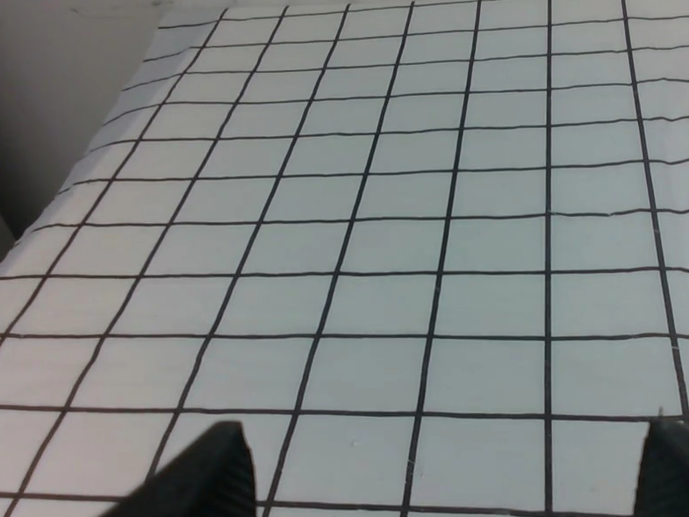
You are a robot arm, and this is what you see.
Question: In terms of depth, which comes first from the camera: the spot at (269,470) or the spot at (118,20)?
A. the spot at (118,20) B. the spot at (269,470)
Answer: B. the spot at (269,470)

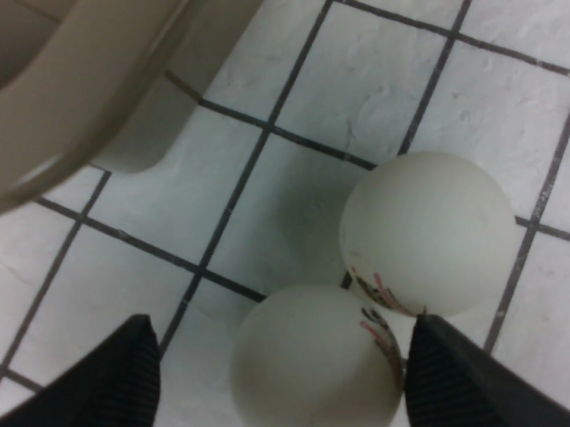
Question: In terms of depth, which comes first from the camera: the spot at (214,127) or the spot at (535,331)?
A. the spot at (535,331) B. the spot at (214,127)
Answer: A. the spot at (535,331)

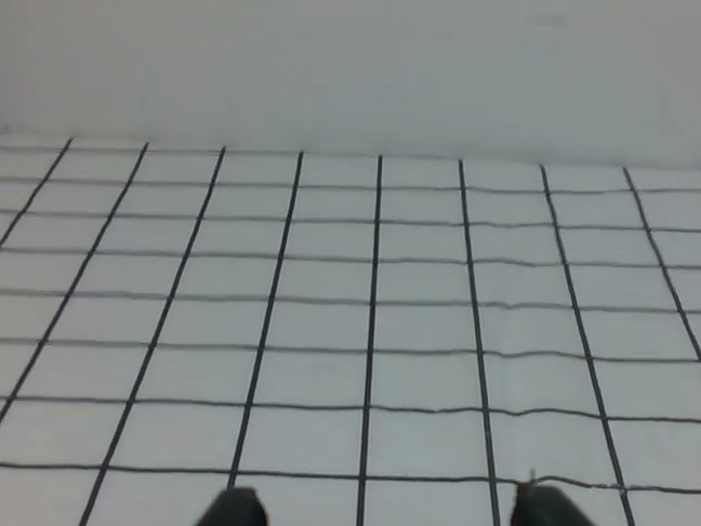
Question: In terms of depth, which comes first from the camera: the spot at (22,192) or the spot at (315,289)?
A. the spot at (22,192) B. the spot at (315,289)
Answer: B. the spot at (315,289)

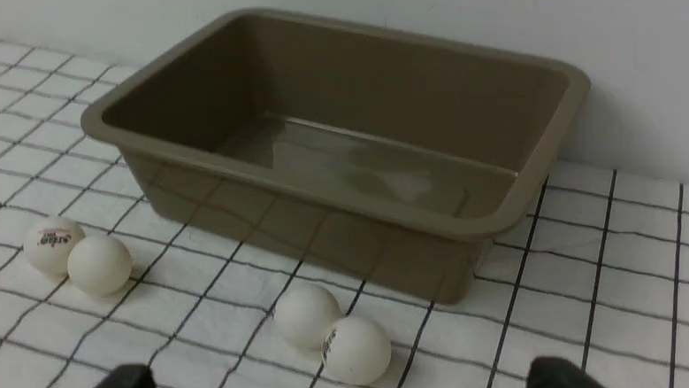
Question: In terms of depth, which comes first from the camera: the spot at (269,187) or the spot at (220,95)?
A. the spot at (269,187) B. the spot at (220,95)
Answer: A. the spot at (269,187)

